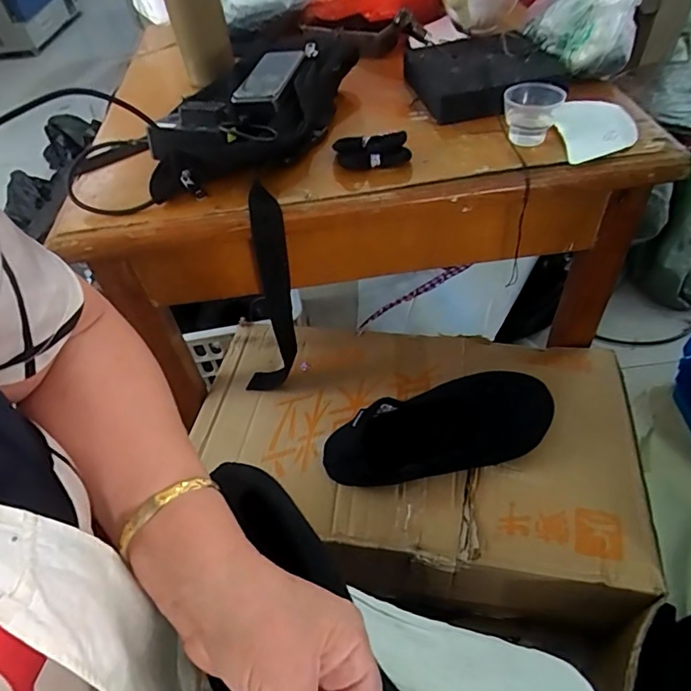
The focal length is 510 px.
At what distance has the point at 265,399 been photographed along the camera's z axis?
0.675 meters

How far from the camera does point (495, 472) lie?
57.3 cm

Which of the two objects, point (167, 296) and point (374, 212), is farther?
point (167, 296)

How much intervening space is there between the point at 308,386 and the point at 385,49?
1.461 ft

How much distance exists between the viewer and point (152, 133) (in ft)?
1.608

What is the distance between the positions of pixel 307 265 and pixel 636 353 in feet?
2.717

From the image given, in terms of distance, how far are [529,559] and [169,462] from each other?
16.57 inches

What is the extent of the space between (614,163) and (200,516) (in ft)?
1.585

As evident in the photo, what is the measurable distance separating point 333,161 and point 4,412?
392 millimetres

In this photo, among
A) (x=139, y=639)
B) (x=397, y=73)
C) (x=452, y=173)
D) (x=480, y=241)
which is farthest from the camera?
(x=397, y=73)

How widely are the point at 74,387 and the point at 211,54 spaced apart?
53.8 cm

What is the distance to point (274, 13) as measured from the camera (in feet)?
2.357

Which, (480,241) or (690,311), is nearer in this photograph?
(480,241)

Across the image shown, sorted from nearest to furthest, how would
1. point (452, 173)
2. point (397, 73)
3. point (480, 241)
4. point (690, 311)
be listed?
point (452, 173) → point (480, 241) → point (397, 73) → point (690, 311)

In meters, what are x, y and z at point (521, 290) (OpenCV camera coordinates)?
(0.349, -0.110, 1.005)

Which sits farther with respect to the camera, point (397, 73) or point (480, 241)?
point (397, 73)

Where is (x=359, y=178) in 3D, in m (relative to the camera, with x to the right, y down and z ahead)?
(0.014, -0.161, 0.489)

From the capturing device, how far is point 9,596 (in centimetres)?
16.8

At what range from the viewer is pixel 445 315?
0.988 meters

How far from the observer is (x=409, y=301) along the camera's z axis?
102.7 cm

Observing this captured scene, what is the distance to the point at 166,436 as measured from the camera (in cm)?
29.2

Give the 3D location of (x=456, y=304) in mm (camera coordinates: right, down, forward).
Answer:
(211, -78, 962)

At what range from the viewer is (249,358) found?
29.66 inches
